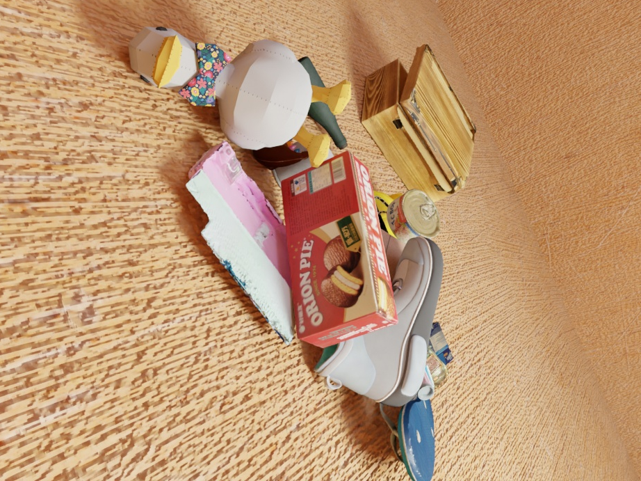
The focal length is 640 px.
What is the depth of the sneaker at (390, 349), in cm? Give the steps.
Edges: (440, 249), (330, 389)
Actual size across the view ≈ 24.8 cm
Apparent size = sqrt((440 - 330)^2 + (389 - 249)^2) = 178 px
Depth = focal length * actual size / apparent size = 640 * 24.8 / 178 = 89.2 cm
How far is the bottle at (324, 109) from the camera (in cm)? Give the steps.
Edges: (302, 57), (339, 148)
Actual size across the view ≈ 17.6 cm
Apparent size = sqrt((339 - 302)^2 + (148 - 57)^2) = 98 px
Depth = focal length * actual size / apparent size = 640 * 17.6 / 98 = 114.9 cm
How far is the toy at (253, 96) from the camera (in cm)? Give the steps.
Edges: (129, 44), (350, 100)
Actual size across the view ≈ 29.0 cm
Apparent size = sqrt((350 - 129)^2 + (100 - 44)^2) = 228 px
Depth = focal length * actual size / apparent size = 640 * 29.0 / 228 = 81.4 cm
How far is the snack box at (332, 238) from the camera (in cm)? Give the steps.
Edges: (325, 160), (354, 337)
Actual size across the view ≈ 23.3 cm
Apparent size = sqrt((354 - 325)^2 + (337 - 160)^2) = 179 px
Depth = focal length * actual size / apparent size = 640 * 23.3 / 179 = 83.3 cm
